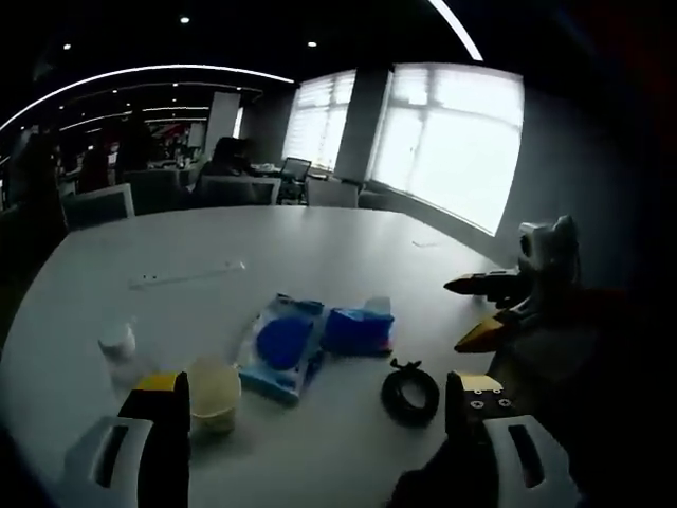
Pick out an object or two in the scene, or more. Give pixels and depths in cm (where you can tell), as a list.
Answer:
- bottle [120,354]
- cup [214,396]: 19.2 cm

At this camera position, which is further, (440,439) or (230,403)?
(440,439)

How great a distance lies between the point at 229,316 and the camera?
0.397m

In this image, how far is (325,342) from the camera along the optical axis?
1.265 ft

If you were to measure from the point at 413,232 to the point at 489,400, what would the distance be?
3.685ft

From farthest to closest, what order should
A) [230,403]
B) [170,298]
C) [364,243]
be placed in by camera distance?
[364,243], [170,298], [230,403]

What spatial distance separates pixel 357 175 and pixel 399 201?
0.844 metres

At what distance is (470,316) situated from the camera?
52.4 cm

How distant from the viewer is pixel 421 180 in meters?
2.357

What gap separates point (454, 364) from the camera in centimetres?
37.4

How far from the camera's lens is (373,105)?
2510 millimetres

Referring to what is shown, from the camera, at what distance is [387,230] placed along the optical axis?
1045mm

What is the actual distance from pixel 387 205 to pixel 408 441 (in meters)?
2.818

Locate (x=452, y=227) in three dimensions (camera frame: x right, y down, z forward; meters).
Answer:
(1.314, -0.461, 2.122)

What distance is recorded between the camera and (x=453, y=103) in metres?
1.692

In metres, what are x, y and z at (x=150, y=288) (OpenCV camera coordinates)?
(-0.422, 0.043, 0.407)

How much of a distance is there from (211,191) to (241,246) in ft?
2.209

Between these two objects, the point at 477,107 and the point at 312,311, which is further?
the point at 477,107
